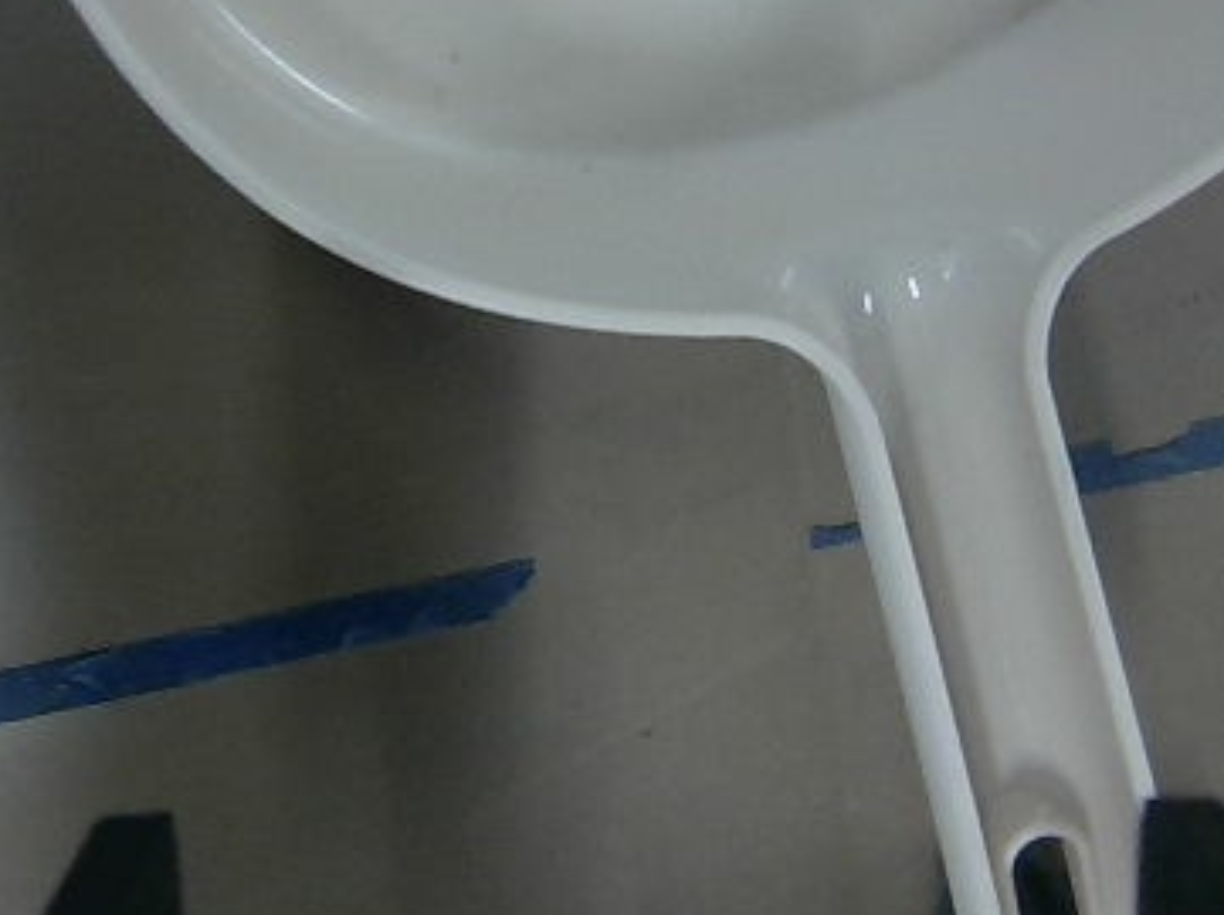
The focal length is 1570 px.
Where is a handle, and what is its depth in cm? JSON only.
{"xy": [934, 340], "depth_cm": 22.4}
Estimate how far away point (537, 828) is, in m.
0.30
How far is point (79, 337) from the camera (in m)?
0.27
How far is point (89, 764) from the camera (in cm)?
28.6
